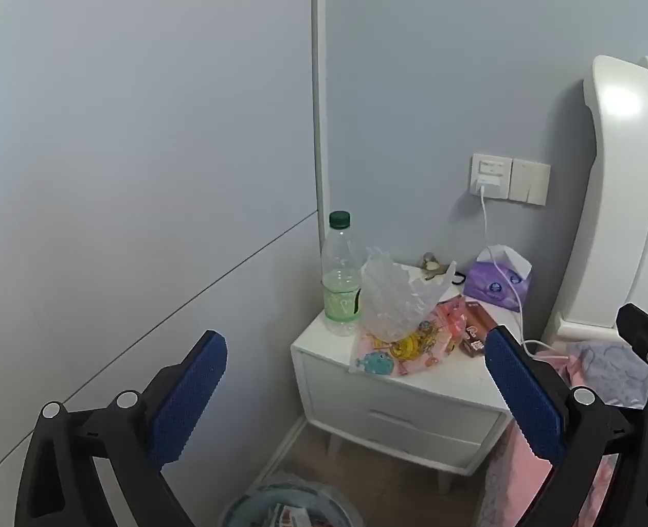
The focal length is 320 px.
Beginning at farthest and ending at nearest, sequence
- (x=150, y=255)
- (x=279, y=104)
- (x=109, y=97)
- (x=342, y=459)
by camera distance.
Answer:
(x=342, y=459), (x=279, y=104), (x=150, y=255), (x=109, y=97)

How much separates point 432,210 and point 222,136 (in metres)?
0.455

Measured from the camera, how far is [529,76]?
0.419 m

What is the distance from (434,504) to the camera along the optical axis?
64.5 centimetres

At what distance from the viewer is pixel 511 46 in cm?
40.7

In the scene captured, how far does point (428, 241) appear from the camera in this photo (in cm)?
69.7

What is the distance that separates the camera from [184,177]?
1.338ft

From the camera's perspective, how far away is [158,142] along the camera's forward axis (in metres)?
0.354

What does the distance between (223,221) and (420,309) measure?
0.348 m

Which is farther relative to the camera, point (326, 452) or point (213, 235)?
point (326, 452)

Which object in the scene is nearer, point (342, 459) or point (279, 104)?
point (279, 104)

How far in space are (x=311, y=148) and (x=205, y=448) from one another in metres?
0.669

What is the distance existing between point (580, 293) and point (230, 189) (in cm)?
63.9

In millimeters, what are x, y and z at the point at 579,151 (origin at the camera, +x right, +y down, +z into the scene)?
(484, -211, 432)

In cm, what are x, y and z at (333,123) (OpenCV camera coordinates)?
(1.6, -31.3, 66.7)

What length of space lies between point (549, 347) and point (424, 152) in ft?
1.566

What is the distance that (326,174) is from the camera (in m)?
0.712

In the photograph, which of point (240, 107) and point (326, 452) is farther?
point (326, 452)

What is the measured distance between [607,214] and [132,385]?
30.86 inches

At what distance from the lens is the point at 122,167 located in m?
0.320

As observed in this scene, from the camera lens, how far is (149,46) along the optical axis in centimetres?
28.6

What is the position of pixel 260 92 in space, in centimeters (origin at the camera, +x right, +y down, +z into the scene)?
(-11.5, -29.1, 48.4)

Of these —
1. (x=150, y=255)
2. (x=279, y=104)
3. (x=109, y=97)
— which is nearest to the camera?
(x=109, y=97)
